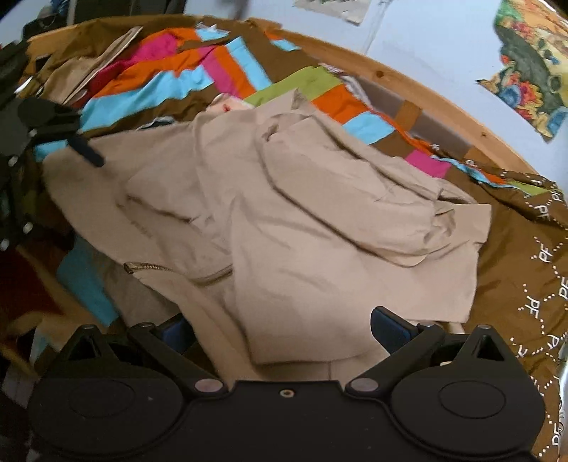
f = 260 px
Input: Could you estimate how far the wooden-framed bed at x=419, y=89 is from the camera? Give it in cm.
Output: 48.9 cm
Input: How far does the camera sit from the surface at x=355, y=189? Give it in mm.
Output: 321 mm
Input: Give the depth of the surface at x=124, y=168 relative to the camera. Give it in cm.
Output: 28.9 cm
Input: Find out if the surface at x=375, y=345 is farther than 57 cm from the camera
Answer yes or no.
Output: no
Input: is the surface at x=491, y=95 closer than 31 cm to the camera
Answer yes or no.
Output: no
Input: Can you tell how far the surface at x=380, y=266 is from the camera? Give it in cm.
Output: 31.2 cm
